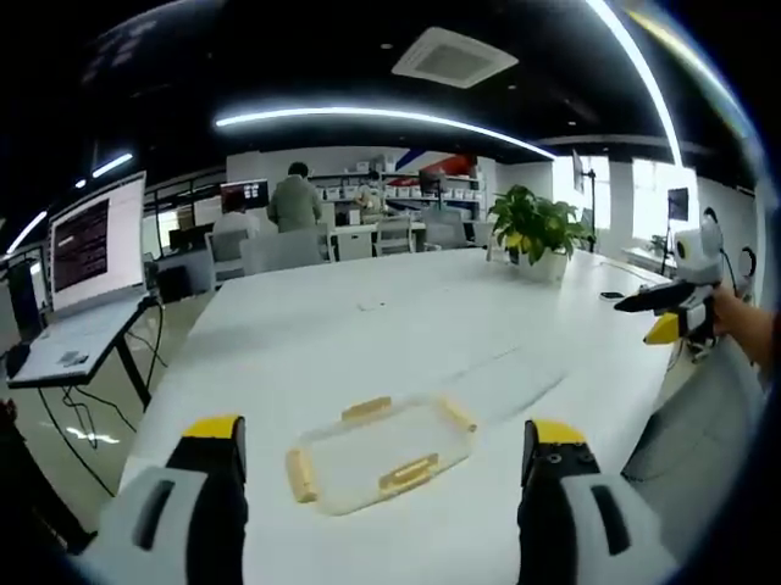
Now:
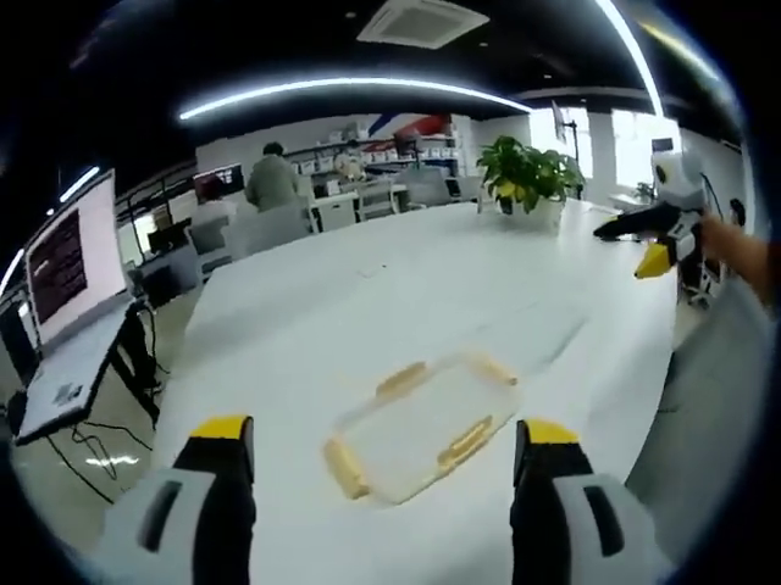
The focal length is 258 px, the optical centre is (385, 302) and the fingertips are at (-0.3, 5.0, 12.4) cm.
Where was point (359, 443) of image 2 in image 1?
[317, 457]
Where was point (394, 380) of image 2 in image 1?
[359, 409]
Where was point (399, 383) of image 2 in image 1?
[364, 412]
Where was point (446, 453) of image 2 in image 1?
[387, 478]
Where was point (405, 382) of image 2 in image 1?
[370, 412]
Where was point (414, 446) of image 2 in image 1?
[365, 468]
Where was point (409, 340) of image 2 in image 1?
[388, 375]
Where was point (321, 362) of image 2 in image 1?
[304, 383]
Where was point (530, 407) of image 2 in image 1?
[481, 455]
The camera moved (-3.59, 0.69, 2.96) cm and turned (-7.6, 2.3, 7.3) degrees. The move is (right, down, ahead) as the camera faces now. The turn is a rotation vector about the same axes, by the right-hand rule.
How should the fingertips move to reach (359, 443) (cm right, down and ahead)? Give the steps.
Same point in image 1: (317, 457)
Lens distortion: too large to triangulate
Depth: about 22.0 cm
Right of the camera: about -2.5 cm
Down from the camera: about 13.6 cm
From the fingertips = (right, down, depth) - fingertips = (-2.5, 13.6, 22.0) - (-0.3, 5.0, 12.4) = (-2.2, 8.6, 9.6) cm
Between the fingers? no
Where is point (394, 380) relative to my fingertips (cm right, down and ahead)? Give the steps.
Same point in image 1: (359, 409)
Lens distortion: small
Without the rotation = (359, 409) rotated by (7.6, -2.3, -7.3) degrees = (361, 374)
Disparity in x = 361 - 394 = -33 px
Pixels from centre = 361 - 385 = -24 px
Depth = (focal length * move right - pixels from centre * move ahead) / disparity = (258 * (-3.59) - (-24) * 2.96) / (-33) = (-926.22 - (-71.04)) / (-33) = -855.18 / (-33) = 25.9 cm
Right of the camera: about 0.9 cm
Down from the camera: about 8.2 cm
From the fingertips = (right, down, depth) - fingertips = (0.9, 8.2, 25.9) - (-0.3, 5.0, 12.4) = (1.2, 3.2, 13.5) cm
Between the fingers? no
